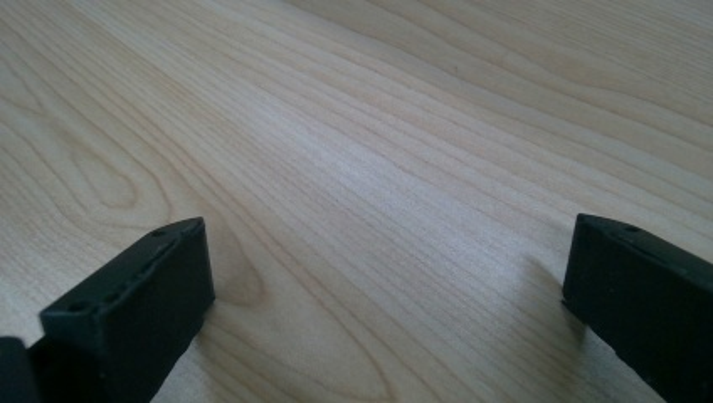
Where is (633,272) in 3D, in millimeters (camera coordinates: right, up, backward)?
(52, -13, -68)

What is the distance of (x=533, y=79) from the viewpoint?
13.3 cm

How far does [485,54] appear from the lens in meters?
0.14

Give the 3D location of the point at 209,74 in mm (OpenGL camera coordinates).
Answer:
(-54, 46, -133)

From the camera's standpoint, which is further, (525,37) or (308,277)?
(525,37)

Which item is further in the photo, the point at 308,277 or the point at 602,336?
the point at 308,277

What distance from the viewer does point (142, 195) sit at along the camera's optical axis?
0.368ft

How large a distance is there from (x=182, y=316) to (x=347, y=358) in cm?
4.2

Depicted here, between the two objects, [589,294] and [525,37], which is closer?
[589,294]

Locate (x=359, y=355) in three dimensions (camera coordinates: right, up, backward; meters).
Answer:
(0.001, -0.039, -0.092)

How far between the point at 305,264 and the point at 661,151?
12.1 cm

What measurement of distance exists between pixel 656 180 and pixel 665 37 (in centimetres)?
7.1

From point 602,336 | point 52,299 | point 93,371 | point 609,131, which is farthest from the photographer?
point 609,131

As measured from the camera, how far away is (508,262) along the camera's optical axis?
0.10m

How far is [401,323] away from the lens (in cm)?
9.6

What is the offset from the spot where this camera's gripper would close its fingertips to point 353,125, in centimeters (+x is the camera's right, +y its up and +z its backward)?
(-0.9, 3.2, -1.1)

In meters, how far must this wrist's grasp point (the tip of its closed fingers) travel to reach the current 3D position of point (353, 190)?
0.01

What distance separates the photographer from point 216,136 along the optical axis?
0.399ft

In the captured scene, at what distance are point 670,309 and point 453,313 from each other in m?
0.05

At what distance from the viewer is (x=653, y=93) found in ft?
0.43

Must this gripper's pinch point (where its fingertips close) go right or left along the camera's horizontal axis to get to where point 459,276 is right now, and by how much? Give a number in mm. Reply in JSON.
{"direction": "right", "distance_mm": 20}

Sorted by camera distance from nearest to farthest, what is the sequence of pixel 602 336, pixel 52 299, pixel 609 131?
pixel 602 336 → pixel 52 299 → pixel 609 131

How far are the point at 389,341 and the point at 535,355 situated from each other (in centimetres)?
3.7

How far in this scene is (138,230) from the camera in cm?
10.7

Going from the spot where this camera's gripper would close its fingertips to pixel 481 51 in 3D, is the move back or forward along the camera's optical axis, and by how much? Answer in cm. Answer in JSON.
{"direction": "forward", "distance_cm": 2.7}

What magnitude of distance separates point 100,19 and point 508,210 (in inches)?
6.74

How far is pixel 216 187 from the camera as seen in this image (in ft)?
0.37
